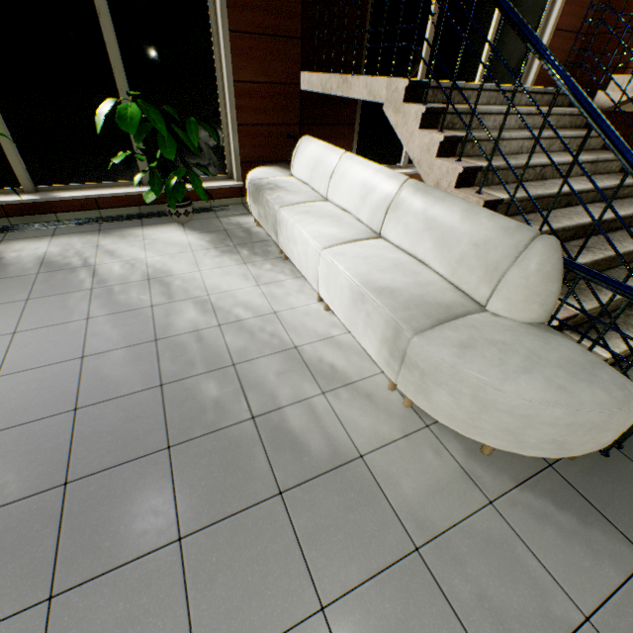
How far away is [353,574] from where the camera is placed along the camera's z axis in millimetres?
1414

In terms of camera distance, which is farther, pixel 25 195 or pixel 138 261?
pixel 25 195

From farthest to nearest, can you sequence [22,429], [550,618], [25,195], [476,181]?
[25,195] > [476,181] > [22,429] > [550,618]

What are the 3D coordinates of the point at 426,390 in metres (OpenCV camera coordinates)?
(0.64, 0.43, 1.84)

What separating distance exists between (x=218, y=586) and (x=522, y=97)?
4.93m

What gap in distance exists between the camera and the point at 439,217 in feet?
7.57

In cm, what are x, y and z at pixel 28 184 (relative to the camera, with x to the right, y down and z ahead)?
(-366, -168, 402)

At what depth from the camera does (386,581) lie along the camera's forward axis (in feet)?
4.59

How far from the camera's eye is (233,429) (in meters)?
1.95

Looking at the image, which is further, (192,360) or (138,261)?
(138,261)

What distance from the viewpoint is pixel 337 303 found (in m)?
2.56

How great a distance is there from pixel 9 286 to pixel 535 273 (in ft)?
14.3

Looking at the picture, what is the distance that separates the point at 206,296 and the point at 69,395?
1329mm

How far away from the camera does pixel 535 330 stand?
1.86 meters

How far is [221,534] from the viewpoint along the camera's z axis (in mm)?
1508

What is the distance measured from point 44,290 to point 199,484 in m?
2.62

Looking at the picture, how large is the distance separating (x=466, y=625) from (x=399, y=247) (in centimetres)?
233

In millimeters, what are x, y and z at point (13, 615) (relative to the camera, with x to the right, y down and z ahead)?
(-1201, 1185, 1254)

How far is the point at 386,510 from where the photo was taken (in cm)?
163

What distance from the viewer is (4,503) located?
1.56 meters

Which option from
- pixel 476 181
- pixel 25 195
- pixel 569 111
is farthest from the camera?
pixel 25 195

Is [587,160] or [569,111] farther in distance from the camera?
[569,111]

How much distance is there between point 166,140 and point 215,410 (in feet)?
10.4
